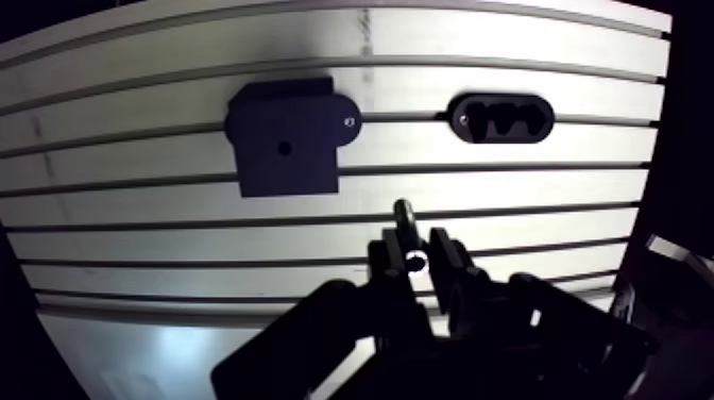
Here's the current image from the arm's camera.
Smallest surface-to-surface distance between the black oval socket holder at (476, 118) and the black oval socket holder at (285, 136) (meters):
0.075 metres
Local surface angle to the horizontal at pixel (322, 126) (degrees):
2°
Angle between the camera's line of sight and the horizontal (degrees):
63°
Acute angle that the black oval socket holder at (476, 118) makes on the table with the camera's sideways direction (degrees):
3°
